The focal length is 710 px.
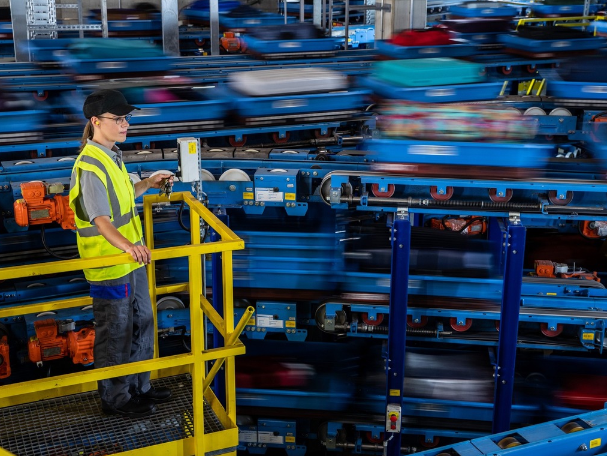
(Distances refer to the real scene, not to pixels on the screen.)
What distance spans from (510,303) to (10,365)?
3.67m

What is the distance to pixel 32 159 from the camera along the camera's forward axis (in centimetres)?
621

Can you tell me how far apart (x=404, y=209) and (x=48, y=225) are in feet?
8.82

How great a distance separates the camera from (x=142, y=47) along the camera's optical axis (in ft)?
29.7

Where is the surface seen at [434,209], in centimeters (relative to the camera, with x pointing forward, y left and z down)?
(498, -93, -13)

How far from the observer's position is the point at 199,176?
15.0 ft

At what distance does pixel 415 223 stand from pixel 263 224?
183cm

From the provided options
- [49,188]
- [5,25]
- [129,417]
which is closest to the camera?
[129,417]

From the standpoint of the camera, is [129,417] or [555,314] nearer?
[129,417]

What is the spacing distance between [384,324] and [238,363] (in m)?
1.29

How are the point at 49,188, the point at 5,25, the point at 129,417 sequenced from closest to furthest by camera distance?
the point at 129,417, the point at 49,188, the point at 5,25

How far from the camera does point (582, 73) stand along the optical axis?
23.3ft

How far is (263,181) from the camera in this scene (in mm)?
5306

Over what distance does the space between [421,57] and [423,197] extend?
4.16 metres

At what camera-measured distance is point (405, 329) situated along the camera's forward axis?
4.91 m

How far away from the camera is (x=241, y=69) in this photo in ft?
32.9

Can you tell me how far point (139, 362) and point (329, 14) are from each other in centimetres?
1032

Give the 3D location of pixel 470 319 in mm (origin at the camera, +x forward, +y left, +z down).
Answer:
(5368, -1273, 696)

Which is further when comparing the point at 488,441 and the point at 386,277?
the point at 386,277

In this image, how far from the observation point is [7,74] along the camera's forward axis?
9.90 meters

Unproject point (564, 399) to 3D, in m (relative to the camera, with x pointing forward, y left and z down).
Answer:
(5.45, -2.02, 1.33)

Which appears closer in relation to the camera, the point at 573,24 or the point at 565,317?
the point at 565,317

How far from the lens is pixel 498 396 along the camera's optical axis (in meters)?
4.96
